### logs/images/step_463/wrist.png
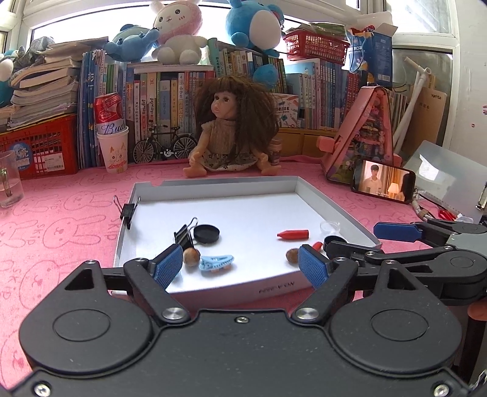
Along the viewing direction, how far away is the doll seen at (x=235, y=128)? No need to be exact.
49 cm
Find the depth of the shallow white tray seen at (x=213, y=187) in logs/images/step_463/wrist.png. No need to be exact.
38 cm
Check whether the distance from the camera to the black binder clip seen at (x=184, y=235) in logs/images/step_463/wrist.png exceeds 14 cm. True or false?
true
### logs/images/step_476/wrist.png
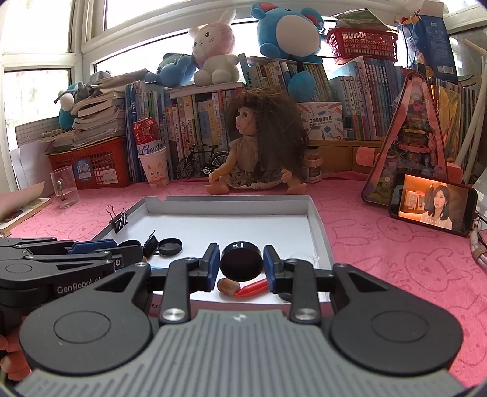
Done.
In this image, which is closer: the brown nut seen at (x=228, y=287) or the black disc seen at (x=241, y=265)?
the black disc
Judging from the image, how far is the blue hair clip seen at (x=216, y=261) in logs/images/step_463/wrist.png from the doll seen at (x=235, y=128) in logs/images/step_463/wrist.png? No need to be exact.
34 cm
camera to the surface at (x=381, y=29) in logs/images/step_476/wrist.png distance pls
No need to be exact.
40 cm
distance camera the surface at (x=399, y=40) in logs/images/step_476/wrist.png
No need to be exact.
46 cm
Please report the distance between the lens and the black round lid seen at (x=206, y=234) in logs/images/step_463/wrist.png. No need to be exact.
28 cm
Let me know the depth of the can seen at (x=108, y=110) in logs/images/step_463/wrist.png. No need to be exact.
39 cm
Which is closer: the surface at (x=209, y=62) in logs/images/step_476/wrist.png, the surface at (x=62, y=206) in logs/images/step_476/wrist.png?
the surface at (x=62, y=206) in logs/images/step_476/wrist.png
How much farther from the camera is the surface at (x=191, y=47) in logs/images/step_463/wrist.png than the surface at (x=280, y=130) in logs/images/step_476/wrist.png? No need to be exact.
8 cm
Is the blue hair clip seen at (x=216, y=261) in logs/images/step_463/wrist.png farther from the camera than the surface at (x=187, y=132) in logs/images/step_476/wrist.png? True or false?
false
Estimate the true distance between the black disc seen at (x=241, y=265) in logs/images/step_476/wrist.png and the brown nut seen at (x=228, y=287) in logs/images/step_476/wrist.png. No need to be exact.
8 cm
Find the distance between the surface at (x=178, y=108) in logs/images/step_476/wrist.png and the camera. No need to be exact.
58 cm
